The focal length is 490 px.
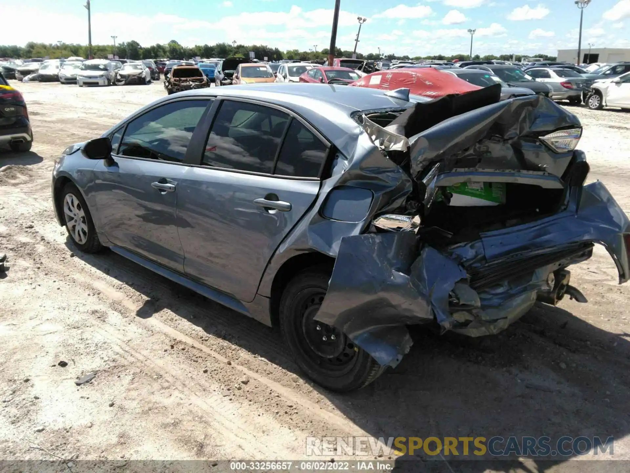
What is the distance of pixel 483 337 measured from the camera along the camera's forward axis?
362 cm

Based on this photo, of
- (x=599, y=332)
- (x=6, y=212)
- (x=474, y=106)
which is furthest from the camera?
(x=6, y=212)

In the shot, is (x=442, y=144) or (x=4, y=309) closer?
(x=442, y=144)

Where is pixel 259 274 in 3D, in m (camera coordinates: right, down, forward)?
(-0.37, 0.25, 3.27)

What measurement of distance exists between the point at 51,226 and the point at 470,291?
17.9 ft

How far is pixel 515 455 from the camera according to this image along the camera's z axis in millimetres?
2609

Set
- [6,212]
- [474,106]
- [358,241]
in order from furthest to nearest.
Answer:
1. [6,212]
2. [474,106]
3. [358,241]

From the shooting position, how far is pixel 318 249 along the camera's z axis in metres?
2.82

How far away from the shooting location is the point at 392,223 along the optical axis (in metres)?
2.71

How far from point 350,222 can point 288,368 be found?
1.24 meters

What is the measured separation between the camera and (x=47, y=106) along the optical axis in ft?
65.7

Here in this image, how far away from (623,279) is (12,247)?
585cm

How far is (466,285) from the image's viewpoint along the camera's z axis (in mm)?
2652

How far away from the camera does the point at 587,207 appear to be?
10.3ft

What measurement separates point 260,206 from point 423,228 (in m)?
1.04

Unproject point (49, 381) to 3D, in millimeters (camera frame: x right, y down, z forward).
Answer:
(-1764, 960, 3254)

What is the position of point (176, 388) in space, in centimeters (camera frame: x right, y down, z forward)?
(-90, 99, 320)

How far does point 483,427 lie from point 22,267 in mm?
4563

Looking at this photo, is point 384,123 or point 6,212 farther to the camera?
point 6,212

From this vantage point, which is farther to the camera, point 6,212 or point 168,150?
point 6,212

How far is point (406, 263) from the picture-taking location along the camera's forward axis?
8.66 feet

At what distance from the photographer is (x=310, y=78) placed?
18344 millimetres

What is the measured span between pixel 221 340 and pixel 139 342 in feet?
2.04
